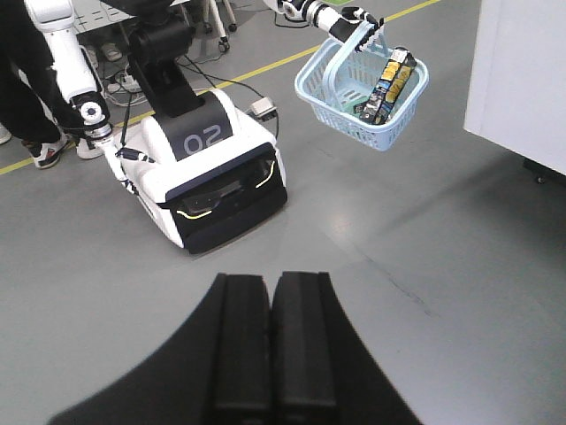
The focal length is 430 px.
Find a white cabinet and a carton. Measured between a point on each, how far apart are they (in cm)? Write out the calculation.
White cabinet: at (521, 80), depth ≈ 95.9 cm
Carton: at (393, 78), depth ≈ 104.8 cm
Difference across the image ≈ 25.5 cm
Depth difference = 104.8 − 95.9 = 8.9 cm
Total distance = √(difference across the image² + depth difference²) = √(25.5² + 8.9²) = 27.0 cm
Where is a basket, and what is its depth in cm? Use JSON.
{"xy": [367, 132], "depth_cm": 107.2}
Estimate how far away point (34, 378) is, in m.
1.173
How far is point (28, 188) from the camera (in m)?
1.917
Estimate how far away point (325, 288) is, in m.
0.112
